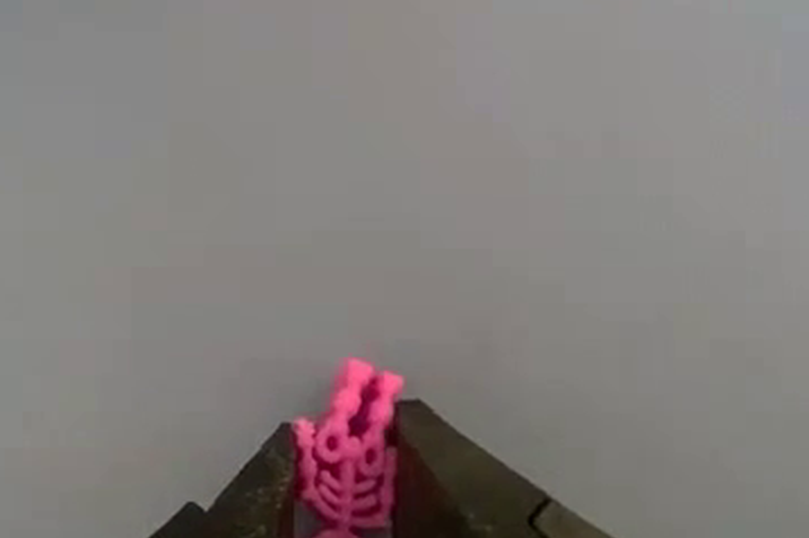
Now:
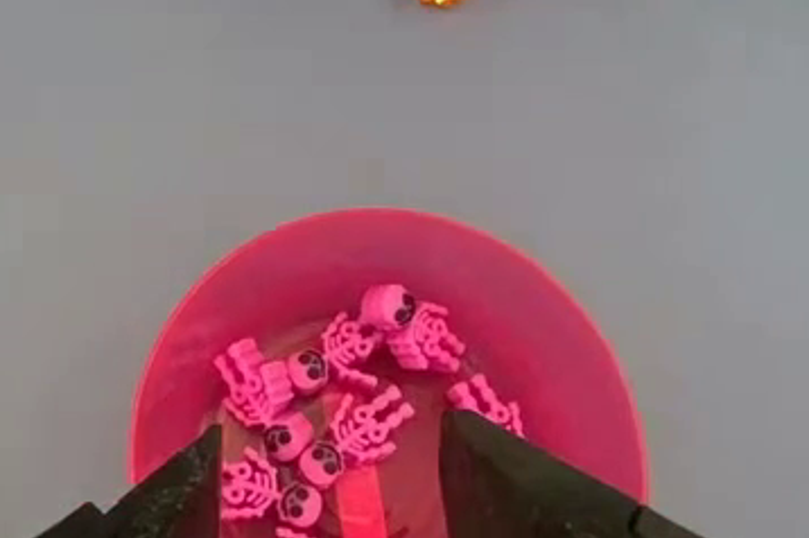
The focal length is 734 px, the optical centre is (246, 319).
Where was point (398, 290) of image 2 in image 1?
out of view
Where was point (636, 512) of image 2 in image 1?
on the gripper
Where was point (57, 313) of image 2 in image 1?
out of view
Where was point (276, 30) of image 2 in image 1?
out of view
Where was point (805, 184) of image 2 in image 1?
out of view
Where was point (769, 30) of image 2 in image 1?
out of view
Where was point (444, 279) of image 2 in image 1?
out of view
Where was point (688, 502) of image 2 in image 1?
out of view
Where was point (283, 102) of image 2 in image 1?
out of view
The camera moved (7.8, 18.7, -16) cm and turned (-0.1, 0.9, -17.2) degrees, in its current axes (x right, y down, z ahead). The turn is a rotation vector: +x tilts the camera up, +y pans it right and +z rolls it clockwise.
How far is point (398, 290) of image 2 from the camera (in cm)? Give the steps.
Match in image 1: out of view, so can't triangulate
Depth ≈ 19.6 cm
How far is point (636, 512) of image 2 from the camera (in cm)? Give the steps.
Match in image 1: it moves with the camera, so can't triangulate
Depth ≈ 7.3 cm
